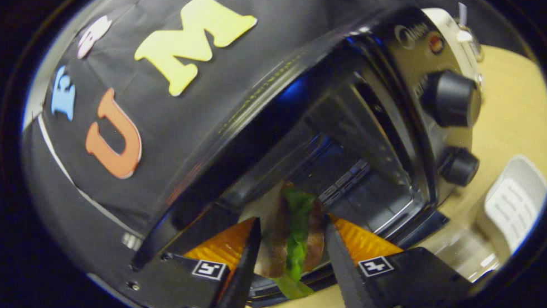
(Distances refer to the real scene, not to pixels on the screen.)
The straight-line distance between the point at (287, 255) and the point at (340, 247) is 0.047 meters.
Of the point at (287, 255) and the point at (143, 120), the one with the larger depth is the point at (143, 120).
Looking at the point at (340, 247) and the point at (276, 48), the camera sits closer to the point at (340, 247).
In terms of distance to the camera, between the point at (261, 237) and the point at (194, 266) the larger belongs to the point at (261, 237).
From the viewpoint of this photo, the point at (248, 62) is 0.444 meters away.
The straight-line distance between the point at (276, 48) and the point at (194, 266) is 0.544 meters.
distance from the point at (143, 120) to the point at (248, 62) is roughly 0.420 meters
